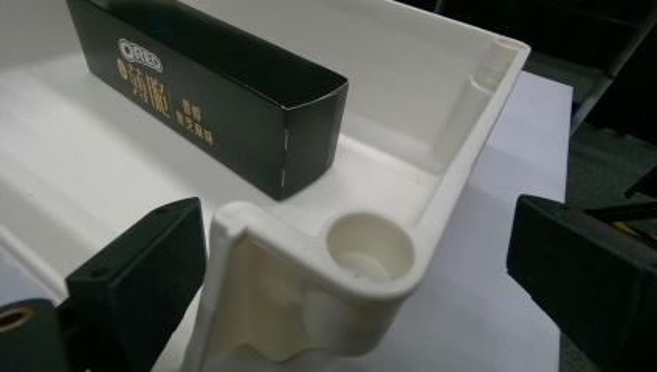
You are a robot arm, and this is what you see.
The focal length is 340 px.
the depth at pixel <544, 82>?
~389 mm
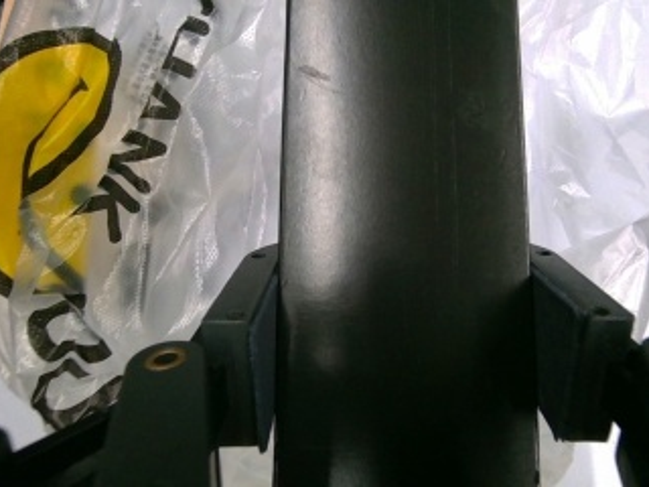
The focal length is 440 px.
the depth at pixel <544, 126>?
~249 mm
